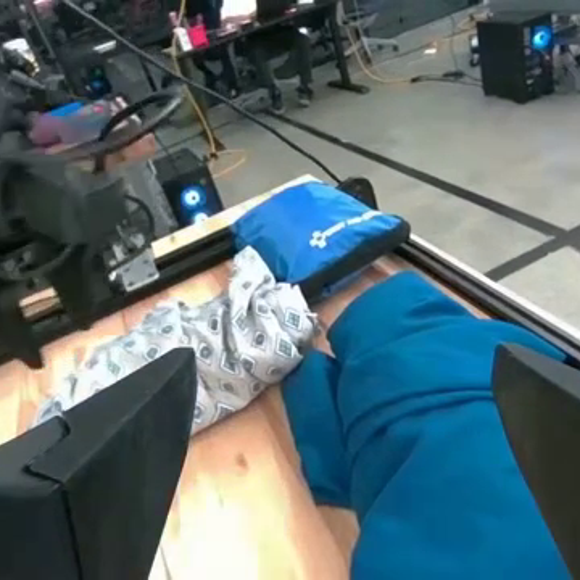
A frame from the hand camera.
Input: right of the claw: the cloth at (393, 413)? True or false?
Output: true
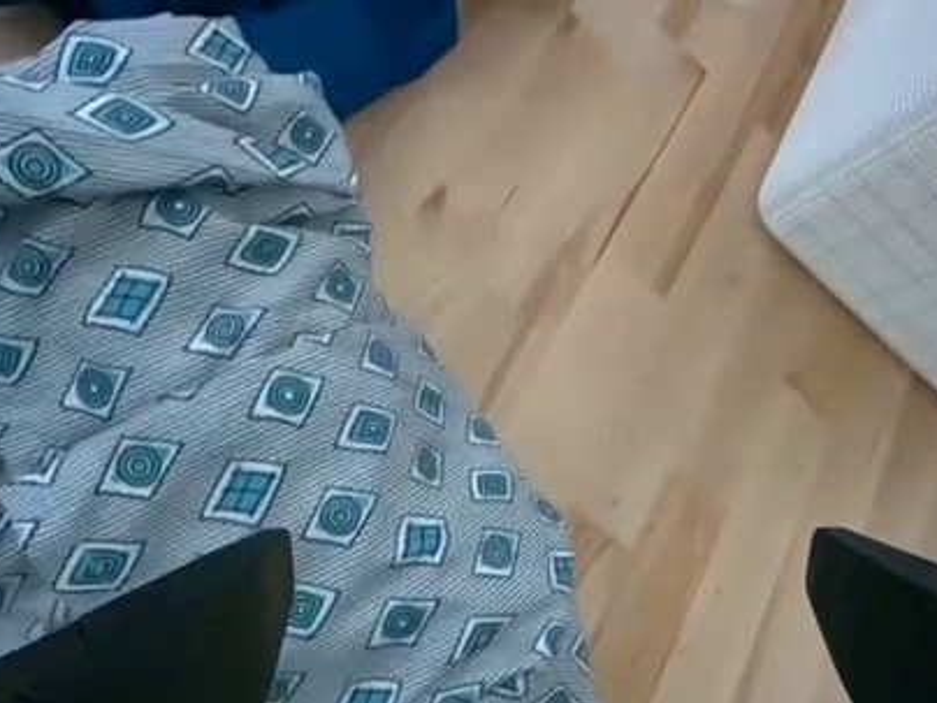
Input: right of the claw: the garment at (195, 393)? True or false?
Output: false
